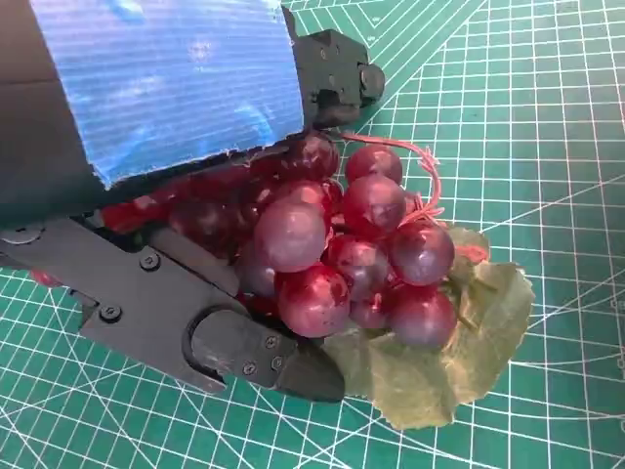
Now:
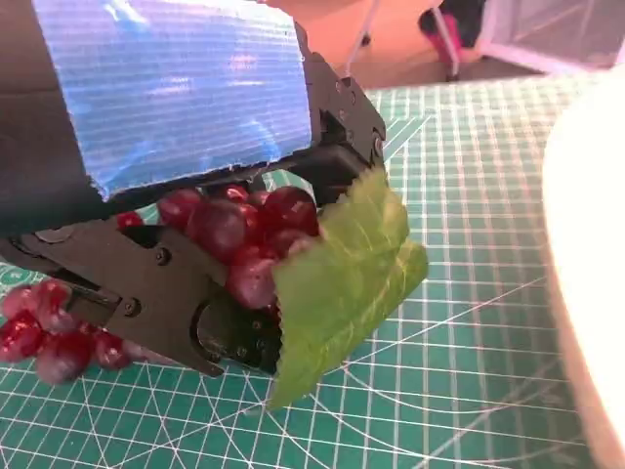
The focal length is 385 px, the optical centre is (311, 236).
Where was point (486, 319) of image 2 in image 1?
[554, 219]
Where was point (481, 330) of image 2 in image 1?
[547, 231]
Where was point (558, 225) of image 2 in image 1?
out of view
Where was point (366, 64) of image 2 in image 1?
out of view
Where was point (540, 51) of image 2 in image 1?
out of view
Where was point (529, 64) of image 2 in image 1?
out of view
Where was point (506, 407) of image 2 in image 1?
[568, 312]
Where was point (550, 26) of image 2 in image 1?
out of view
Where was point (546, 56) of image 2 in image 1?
out of view
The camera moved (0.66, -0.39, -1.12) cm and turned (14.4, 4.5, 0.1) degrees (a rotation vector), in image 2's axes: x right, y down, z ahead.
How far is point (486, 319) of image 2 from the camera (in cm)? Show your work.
Match in image 1: (554, 219)
Lens distortion: small
With the camera's turn undone = (554, 219) rotated by (-14.4, -4.5, -0.1) degrees = (518, 315)
Parallax in x = 518 − 486 = 32 px
Pixels from centre = 518 − 311 = 207 px
Depth = (focal length × move right − pixels from centre × move ahead) / parallax = (385 × 0.66 − 207 × (-1.12)) / 32 = (254.1 − (-231.84)) / 32 = 485.94 / 32 = 15.2 cm
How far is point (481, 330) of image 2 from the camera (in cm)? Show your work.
Match in image 1: (547, 231)
Lens distortion: small
With the camera's turn undone = (547, 231) rotated by (-14.4, -4.5, -0.1) degrees = (513, 327)
Parallax in x = 513 − 481 = 32 px
Pixels from centre = 513 − 311 = 202 px
Depth = (focal length × move right − pixels from centre × move ahead) / parallax = (385 × 0.66 − 202 × (-1.12)) / 32 = (254.1 − (-226.24)) / 32 = 480.34 / 32 = 15.0 cm
